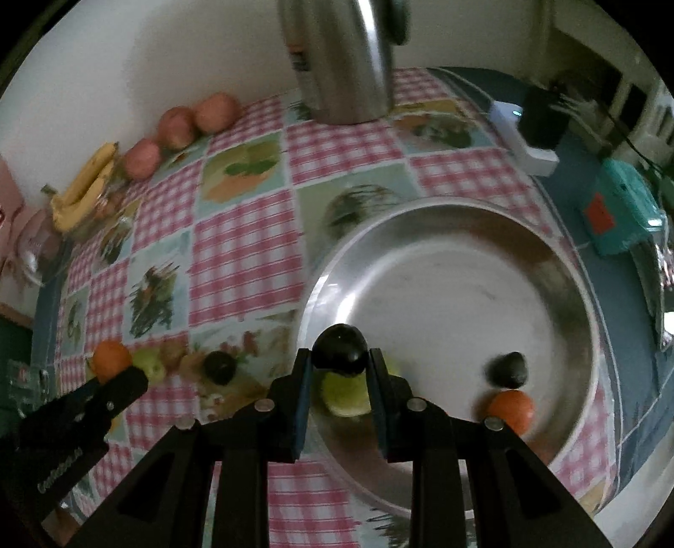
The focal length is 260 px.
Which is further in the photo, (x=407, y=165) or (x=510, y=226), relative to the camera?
(x=407, y=165)

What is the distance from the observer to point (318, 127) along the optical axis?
292 mm

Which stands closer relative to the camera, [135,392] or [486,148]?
[135,392]

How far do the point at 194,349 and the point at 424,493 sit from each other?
0.731ft

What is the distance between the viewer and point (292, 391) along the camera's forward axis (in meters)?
0.08

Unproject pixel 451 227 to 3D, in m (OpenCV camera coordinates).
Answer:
(0.090, -0.037, 0.190)

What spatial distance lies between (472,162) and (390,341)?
0.671 feet

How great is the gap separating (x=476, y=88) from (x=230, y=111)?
14.72 inches

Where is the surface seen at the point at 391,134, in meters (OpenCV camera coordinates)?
(0.062, -0.160, 0.264)

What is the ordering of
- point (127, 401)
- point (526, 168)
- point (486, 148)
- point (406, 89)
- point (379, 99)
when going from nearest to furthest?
point (127, 401)
point (526, 168)
point (486, 148)
point (379, 99)
point (406, 89)

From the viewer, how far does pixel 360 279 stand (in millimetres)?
193

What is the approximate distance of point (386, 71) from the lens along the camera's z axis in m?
0.23

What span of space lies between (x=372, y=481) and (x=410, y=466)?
34 mm

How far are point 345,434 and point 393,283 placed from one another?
4.53 inches

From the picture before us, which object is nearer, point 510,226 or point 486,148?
point 510,226

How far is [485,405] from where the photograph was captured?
0.15 meters

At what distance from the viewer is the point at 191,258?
24.4 cm

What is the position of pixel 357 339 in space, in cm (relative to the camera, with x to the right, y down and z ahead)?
(0.9, 2.9, 11.3)

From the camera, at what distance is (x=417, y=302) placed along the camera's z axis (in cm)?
18.8

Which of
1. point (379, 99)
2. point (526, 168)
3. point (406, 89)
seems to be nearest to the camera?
point (526, 168)

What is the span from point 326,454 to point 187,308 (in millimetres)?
183

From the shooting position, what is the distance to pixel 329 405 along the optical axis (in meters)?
0.14

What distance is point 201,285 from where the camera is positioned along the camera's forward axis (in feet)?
0.75
